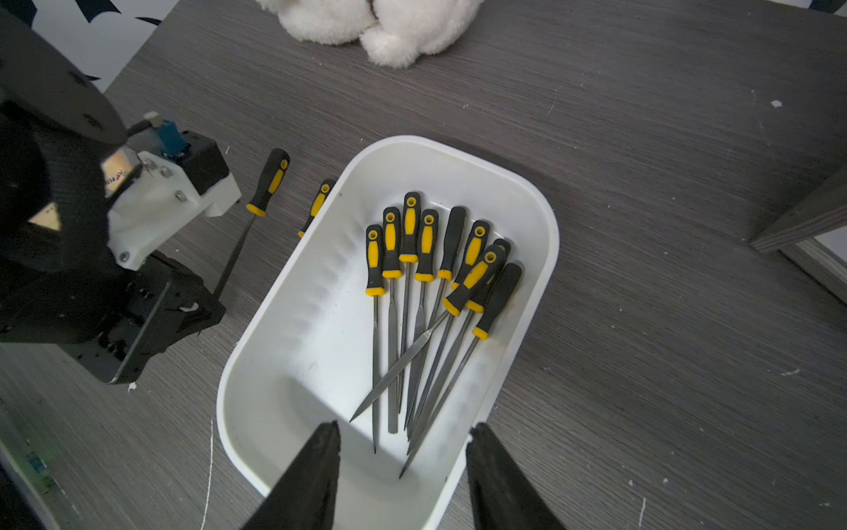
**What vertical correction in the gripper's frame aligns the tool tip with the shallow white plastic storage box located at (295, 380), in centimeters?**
10.5 down

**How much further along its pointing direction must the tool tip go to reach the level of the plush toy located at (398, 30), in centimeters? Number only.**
28.8

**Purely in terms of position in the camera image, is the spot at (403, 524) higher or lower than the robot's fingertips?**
lower

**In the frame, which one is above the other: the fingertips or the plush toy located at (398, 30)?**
the plush toy located at (398, 30)

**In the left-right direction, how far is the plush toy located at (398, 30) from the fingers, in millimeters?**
12 left

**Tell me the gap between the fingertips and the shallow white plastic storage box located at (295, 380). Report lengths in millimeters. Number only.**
189

